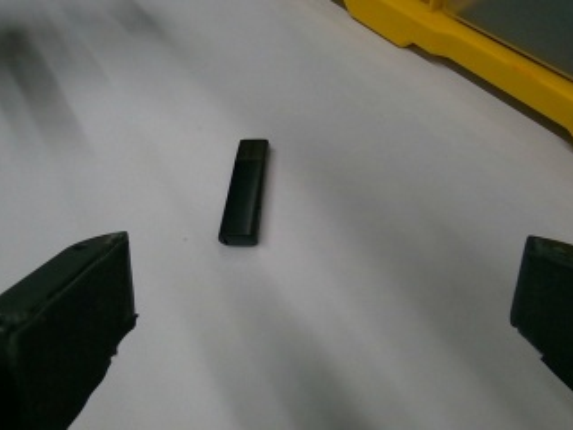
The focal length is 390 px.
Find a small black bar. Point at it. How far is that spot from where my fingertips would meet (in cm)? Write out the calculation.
Where the fingertips would meet: at (313, 237), depth ≈ 11.2 cm
Small black bar: at (239, 228), depth ≈ 17.8 cm
Forward = object depth − fingertip depth = 17.8 − 11.2 = 6.6 cm
Right of the fingertips ≈ -2.8 cm
Down from the fingertips ≈ 0.0 cm
Total distance = √(forward² + right² + down²) = √(6.6² + (-2.8)² + 0.0²) = 7.2 cm
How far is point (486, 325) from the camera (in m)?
0.154
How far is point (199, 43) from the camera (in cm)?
27.7
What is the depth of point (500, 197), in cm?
18.5
